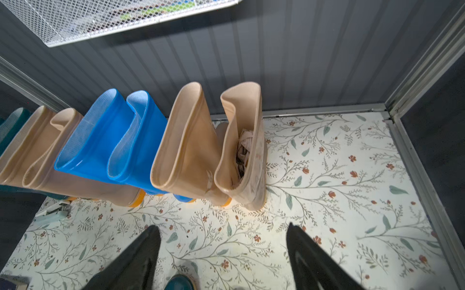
### Check whether the beige boot located at column 188, row 156 lies right of the TCP.
No.

### How far forward until the jaws are level with the beige boot located at column 188, row 156, in centimetres?
14 cm.

